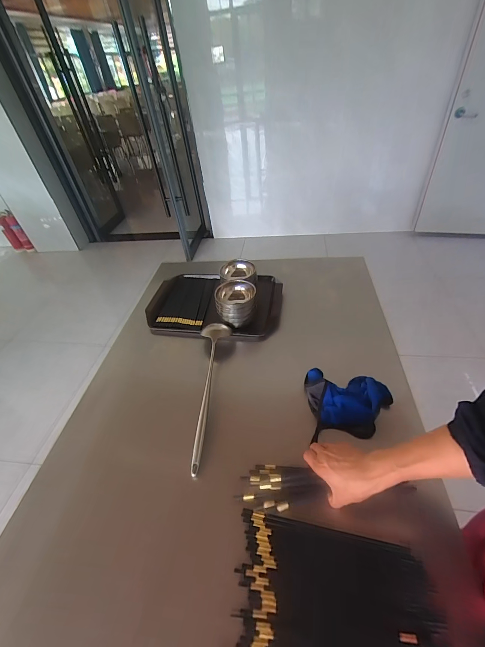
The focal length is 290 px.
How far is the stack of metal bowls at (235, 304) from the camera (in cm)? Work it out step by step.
Endpoints: (235, 280), (235, 328)
Real size ≈ 13.8 cm
Size in the image = 328 - 280 = 48 px
Distance = focal length × real size / size in the image = 290 × 13.8 / 48 = 83.4 cm
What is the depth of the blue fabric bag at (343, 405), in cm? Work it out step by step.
Endpoints: (307, 402), (393, 402)
Real size ≈ 18.9 cm
Size in the image = 393 - 307 = 86 px
Distance = focal length × real size / size in the image = 290 × 18.9 / 86 = 63.7 cm
